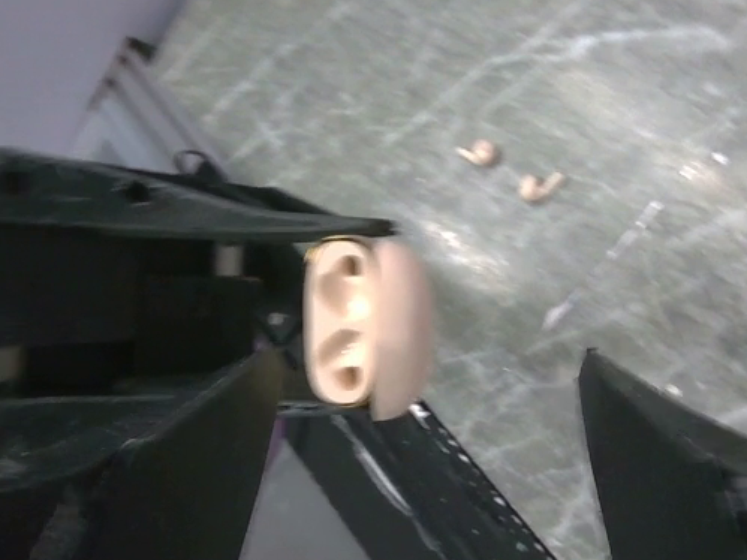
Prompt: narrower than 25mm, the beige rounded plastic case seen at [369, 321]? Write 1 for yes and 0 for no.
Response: 0

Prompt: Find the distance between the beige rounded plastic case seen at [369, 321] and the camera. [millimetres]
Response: It's 176mm away.

